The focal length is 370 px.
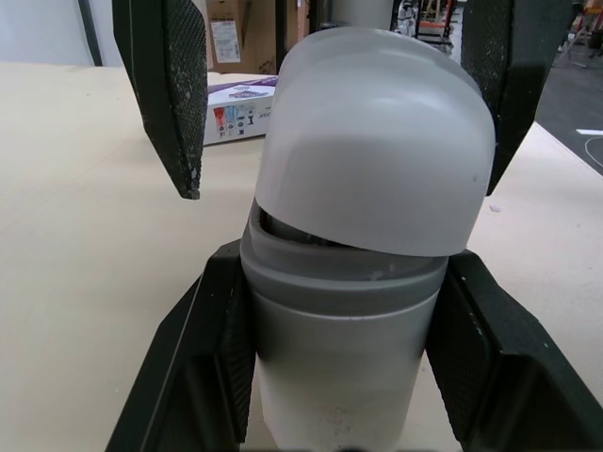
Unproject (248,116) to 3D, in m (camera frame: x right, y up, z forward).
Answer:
(-0.046, 0.091, 0.303)

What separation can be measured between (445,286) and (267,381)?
0.045m

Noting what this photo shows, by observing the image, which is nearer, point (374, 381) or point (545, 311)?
point (374, 381)

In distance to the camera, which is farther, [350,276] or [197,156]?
[197,156]

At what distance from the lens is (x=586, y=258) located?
7.50 inches

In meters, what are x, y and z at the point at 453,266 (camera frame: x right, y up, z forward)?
(0.030, -0.008, 0.073)

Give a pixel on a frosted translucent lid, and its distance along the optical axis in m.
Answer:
[377,141], 0.056 m

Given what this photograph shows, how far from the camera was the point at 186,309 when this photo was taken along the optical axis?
0.065 metres

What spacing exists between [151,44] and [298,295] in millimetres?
56

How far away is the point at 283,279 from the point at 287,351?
17 millimetres

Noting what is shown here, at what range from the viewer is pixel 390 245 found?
6.1 centimetres

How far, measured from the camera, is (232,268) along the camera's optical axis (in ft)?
0.238

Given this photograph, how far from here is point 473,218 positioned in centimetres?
6.6

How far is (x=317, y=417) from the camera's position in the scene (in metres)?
0.079

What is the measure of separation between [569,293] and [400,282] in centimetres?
15.0

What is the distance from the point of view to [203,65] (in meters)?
0.086

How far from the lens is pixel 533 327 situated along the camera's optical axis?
61 mm

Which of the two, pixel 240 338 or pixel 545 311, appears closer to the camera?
pixel 240 338
